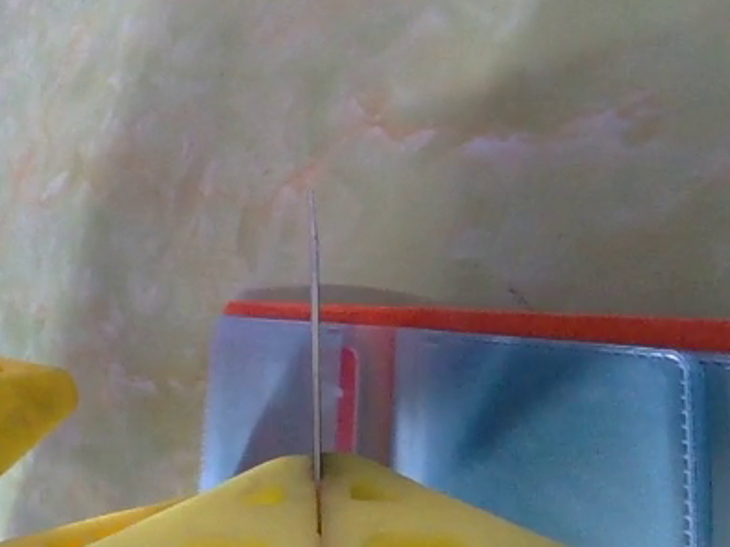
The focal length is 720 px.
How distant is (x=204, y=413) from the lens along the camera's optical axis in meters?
0.22

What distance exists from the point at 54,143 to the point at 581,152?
0.26m

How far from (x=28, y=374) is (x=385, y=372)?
0.15m

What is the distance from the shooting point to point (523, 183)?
14.6cm

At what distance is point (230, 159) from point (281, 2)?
0.05 m

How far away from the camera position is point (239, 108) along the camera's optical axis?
0.22m

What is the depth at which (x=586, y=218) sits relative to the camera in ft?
0.45

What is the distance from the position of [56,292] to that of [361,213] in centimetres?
18.6

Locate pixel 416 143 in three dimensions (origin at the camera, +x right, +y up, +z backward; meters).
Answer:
(0.012, 0.030, -0.166)

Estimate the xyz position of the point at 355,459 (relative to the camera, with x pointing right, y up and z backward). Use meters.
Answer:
(-0.001, -0.023, -0.090)

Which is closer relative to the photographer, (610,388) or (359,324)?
(610,388)

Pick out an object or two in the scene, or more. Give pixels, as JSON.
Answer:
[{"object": "card", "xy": [318, 303]}]

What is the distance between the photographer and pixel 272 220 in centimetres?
20.1

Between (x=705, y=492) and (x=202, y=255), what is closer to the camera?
(x=705, y=492)

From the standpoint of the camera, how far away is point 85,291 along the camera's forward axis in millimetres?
283

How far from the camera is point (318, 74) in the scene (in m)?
0.19

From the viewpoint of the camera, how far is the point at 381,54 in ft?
0.58

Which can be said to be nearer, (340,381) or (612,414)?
(612,414)
